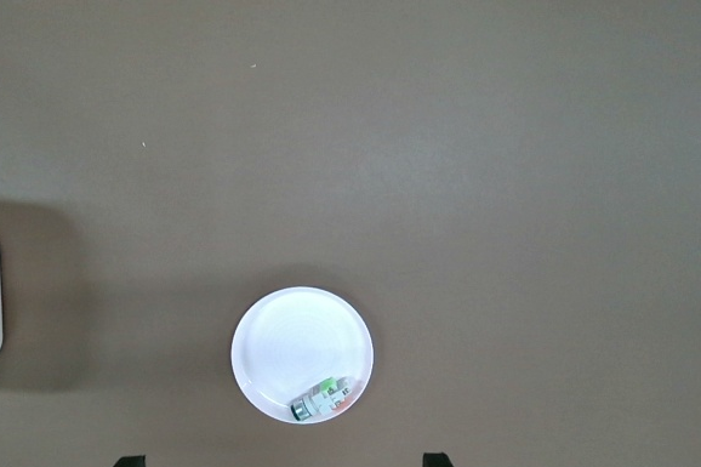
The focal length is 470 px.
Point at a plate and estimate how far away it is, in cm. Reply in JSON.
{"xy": [301, 336], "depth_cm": 62.1}
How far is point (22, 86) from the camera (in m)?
0.577
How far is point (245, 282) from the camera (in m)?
0.613
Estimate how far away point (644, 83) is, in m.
0.565
